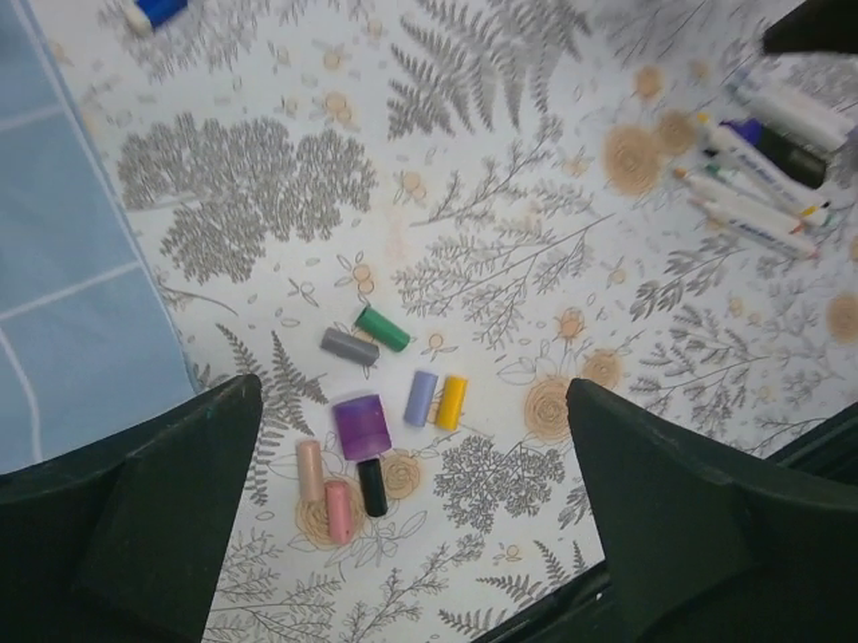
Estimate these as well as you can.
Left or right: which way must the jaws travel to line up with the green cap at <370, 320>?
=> Looks like left.
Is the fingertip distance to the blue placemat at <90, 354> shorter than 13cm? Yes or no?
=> no
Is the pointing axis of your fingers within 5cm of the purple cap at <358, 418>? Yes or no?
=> no
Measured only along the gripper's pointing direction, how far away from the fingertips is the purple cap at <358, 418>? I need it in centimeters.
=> Something like 6.1cm.
